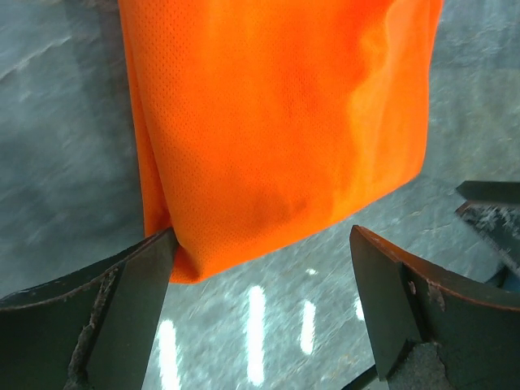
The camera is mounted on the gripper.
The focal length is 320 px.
**Question:** If the jaws kept going straight ahead, would they pass within 23 mm of the orange cloth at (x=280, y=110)?
**Answer:** No

**Question:** how far ahead of the gripper tips is the orange cloth along its axis
**Answer:** 52 mm ahead.

